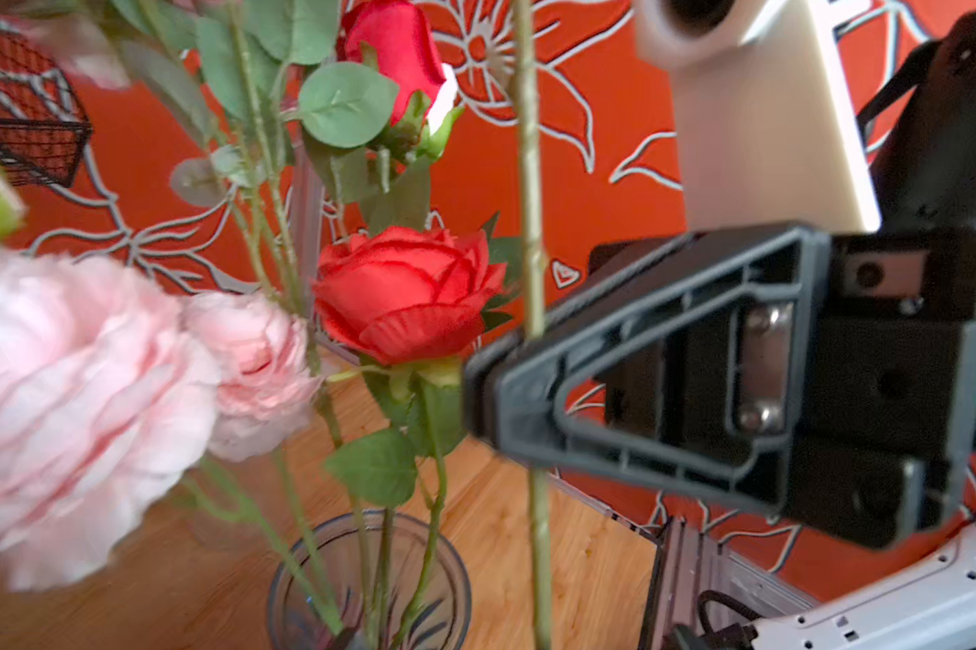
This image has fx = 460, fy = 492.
Determine the distance from the red rose at (x=403, y=286) to the pink bloom at (x=33, y=382).

10.8 centimetres.

What's the biggest dimension of the red rose at (x=403, y=286)?

7.8 centimetres.

